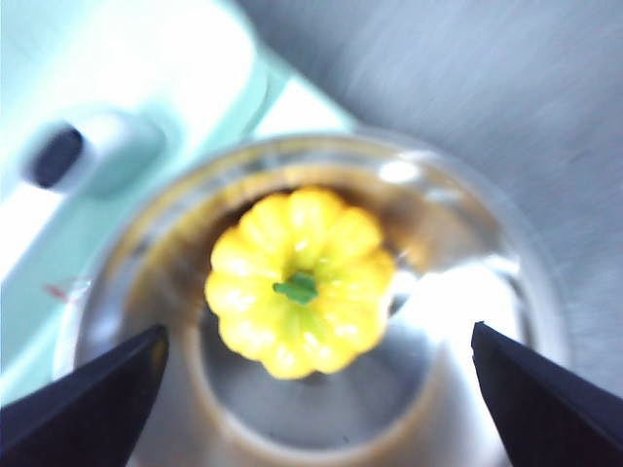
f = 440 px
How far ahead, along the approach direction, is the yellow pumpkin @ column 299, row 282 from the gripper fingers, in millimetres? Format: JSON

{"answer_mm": 45}

